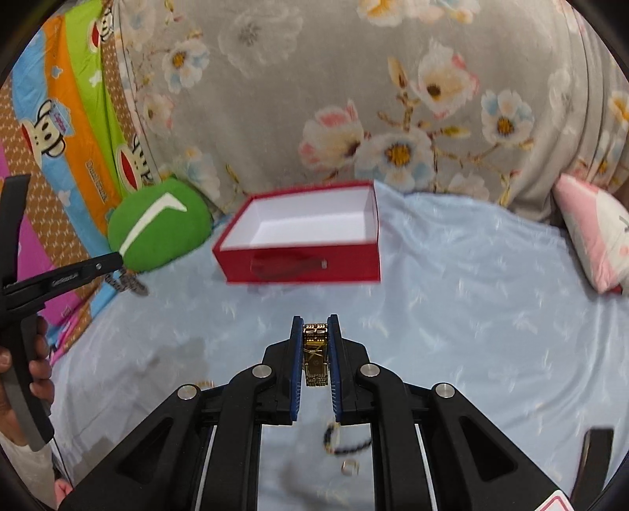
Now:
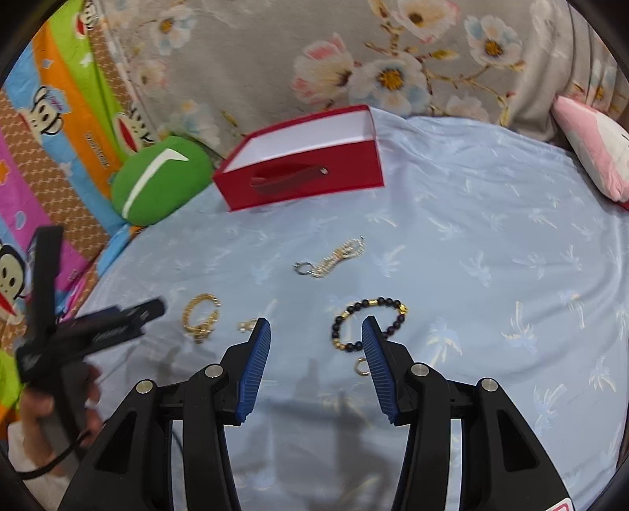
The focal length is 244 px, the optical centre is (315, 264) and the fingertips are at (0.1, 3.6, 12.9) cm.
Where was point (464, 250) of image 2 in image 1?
[446, 365]
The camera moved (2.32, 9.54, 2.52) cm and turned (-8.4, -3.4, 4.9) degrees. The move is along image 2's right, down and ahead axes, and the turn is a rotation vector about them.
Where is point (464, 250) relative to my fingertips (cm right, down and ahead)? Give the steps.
Same point in image 1: (446, 365)
Lens distortion: too large to triangulate
Depth ≈ 24.9 cm
Right of the camera ≈ 17.4 cm
Down from the camera ≈ -1.6 cm
From the fingertips = (right, down, depth) − fingertips = (17.4, -1.6, 24.9) − (0.1, 3.6, 12.9) = (17.3, -5.2, 12.0) cm
Between the fingers? no
